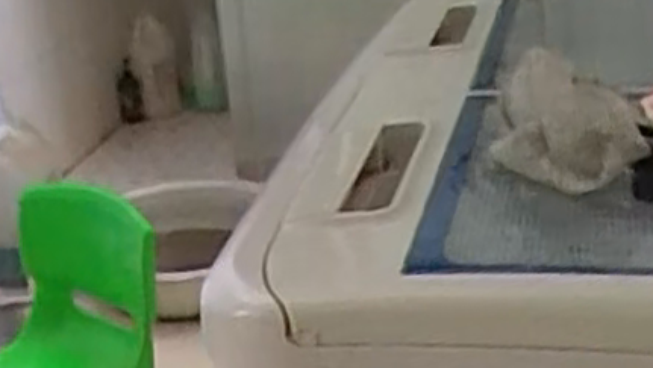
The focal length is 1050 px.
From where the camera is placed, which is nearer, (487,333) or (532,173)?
(487,333)

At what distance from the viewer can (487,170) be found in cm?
72.5

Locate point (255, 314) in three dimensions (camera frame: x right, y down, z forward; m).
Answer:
(-0.040, 0.074, 0.595)

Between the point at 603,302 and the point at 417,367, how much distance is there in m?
0.10

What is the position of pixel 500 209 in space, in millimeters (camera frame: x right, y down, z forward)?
(117, 17, 700)

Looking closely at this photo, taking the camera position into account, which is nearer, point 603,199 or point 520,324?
point 520,324

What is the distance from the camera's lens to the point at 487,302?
0.55m

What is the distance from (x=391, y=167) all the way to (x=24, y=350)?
3.719 ft

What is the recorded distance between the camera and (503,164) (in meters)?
0.71

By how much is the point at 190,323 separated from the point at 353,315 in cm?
187.5

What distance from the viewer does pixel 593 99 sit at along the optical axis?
64.1cm

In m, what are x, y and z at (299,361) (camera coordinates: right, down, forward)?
(-0.015, 0.099, 0.585)

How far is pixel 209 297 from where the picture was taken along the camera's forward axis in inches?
24.88

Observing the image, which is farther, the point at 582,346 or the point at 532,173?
the point at 532,173

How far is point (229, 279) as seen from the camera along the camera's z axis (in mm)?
629

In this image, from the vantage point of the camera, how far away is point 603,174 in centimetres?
63.7

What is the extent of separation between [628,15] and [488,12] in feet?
0.54

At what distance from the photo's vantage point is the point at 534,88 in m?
0.65

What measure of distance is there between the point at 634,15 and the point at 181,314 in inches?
57.65

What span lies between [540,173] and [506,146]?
0.04 meters

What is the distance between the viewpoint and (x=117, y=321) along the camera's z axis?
73.04 inches
